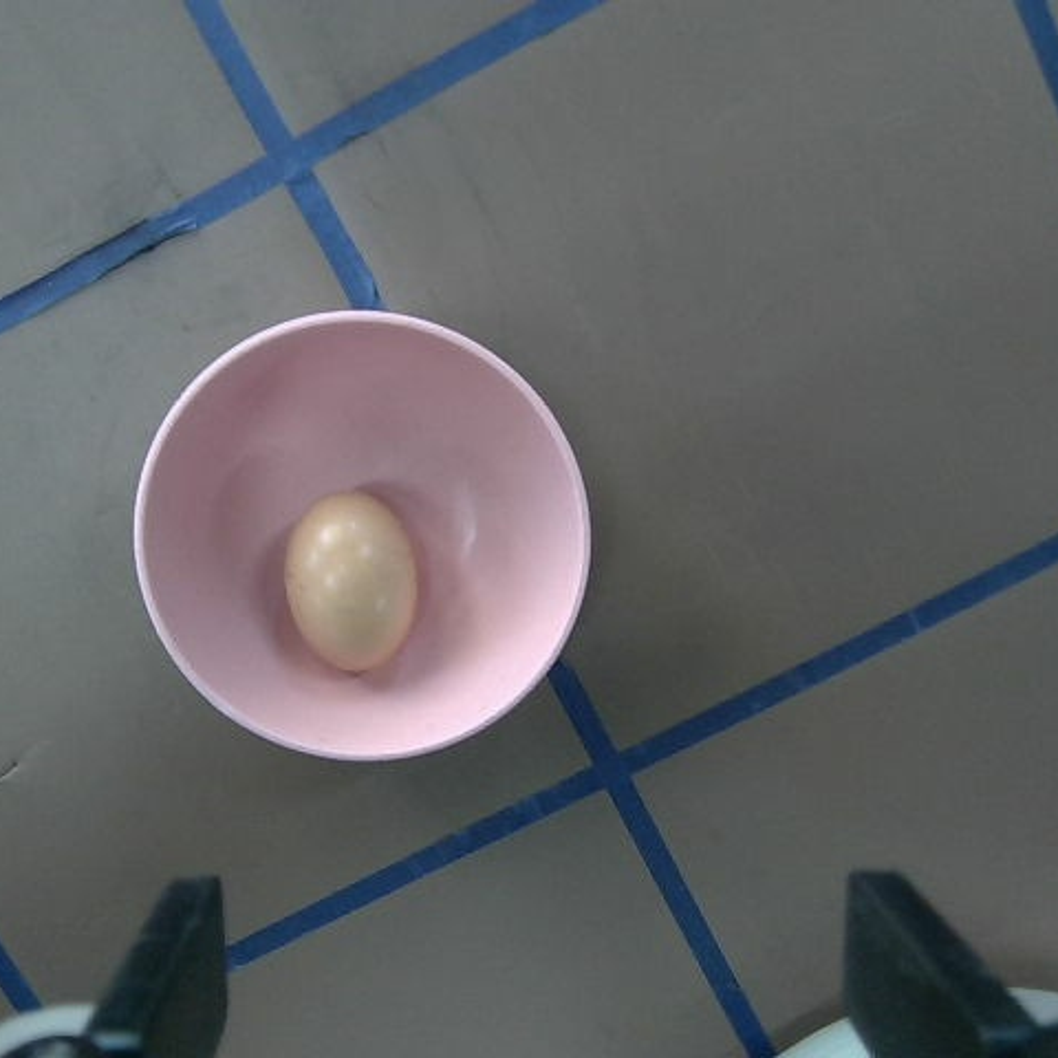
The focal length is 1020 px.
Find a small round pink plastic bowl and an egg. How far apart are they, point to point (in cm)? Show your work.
Small round pink plastic bowl: at (391, 406), depth ≈ 33.8 cm
Egg: at (351, 571), depth ≈ 32.2 cm
Offset in the image plane ≈ 5.5 cm
Depth offset = 33.8 - 32.2 = 1.6 cm
Straight-line distance = √(offset in the image plane² + depth offset²) = √(5.5² + 1.6²) = 5.7 cm
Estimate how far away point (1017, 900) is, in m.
0.384
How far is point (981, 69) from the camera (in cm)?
33.5
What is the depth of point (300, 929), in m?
0.382
